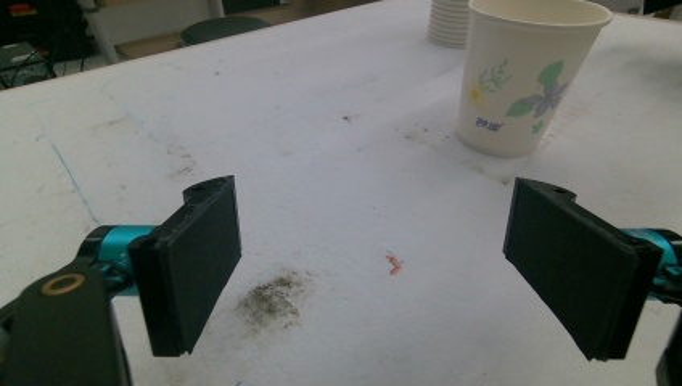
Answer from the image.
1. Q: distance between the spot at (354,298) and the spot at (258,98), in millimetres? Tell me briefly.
The distance from the spot at (354,298) to the spot at (258,98) is 205mm.
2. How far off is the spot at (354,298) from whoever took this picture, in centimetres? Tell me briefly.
From the lens, the spot at (354,298) is about 14cm away.
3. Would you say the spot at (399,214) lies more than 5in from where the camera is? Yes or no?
yes
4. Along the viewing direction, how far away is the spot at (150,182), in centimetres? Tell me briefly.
The spot at (150,182) has a depth from the camera of 20cm.
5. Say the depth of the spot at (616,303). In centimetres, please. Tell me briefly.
The spot at (616,303) sits 6cm from the camera.
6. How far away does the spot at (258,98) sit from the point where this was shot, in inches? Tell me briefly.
In this image, the depth of the spot at (258,98) is roughly 11in.
